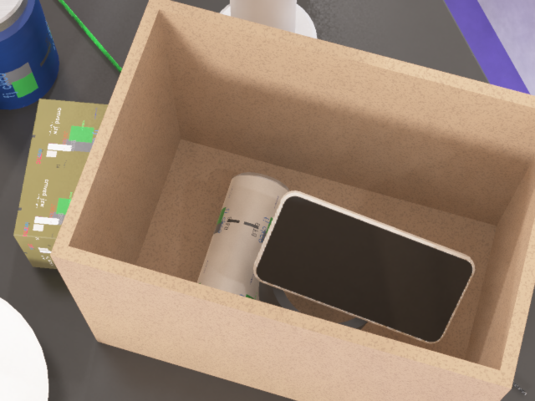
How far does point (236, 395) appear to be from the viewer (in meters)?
0.913

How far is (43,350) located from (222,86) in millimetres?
263

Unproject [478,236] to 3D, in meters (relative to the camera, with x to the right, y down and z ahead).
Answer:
(0.178, 0.030, 0.960)

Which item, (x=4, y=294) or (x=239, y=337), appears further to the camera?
(x=4, y=294)

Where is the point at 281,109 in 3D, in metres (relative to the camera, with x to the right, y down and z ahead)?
(0.011, -0.070, 0.879)

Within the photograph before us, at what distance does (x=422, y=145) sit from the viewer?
2.836 feet

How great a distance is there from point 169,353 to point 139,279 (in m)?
0.187

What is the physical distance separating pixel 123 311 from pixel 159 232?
0.163 metres

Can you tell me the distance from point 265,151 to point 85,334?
21.4cm

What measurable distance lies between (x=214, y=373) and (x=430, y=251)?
8.14 inches

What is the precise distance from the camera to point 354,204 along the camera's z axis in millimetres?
970

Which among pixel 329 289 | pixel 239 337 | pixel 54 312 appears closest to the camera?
pixel 239 337

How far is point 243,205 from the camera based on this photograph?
91.4cm

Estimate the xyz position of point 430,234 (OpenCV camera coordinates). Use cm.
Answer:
(13.7, 2.9, 96.0)

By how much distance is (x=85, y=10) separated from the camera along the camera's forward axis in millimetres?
1033

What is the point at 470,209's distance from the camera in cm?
94.7

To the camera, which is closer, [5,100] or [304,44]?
[304,44]

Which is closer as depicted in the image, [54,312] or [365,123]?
[365,123]

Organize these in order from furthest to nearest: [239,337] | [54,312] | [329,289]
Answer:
[54,312] > [329,289] > [239,337]

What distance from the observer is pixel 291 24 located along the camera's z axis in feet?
3.096

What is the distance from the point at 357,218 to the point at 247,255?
114mm

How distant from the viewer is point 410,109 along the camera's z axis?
0.816m

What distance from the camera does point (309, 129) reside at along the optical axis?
2.940ft
